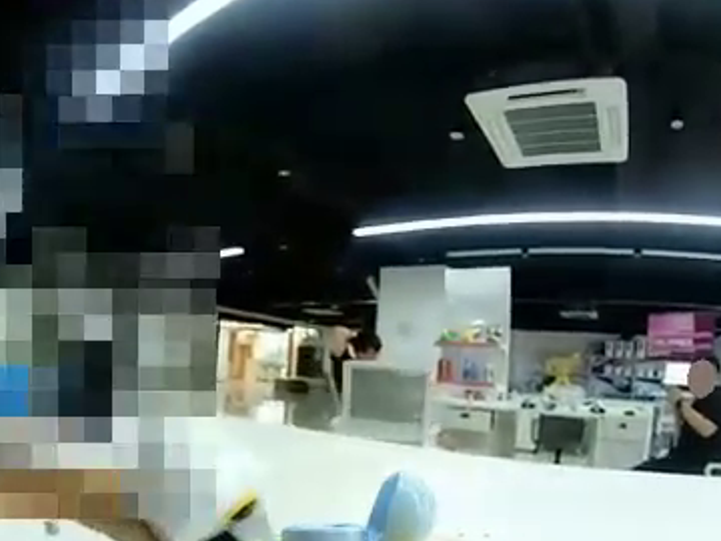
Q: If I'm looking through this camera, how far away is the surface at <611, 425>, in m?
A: Around 2.535 meters
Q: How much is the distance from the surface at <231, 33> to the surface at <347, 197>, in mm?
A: Around 2102 millimeters
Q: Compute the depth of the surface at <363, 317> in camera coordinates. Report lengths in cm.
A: Around 571.5 centimeters
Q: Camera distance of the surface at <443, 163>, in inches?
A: Around 127.7 inches
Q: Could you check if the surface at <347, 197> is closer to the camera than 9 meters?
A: Yes
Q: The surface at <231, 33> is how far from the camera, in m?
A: Around 2.079 meters
